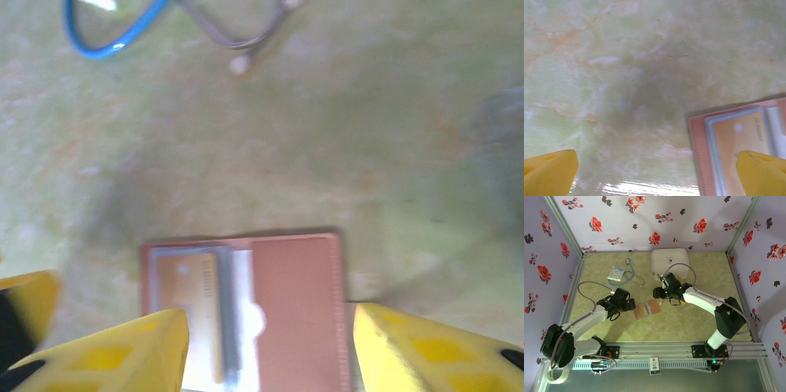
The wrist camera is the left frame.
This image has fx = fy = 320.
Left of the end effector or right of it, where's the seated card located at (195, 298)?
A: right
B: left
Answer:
B
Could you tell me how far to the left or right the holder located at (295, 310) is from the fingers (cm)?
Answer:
1.8 centimetres right
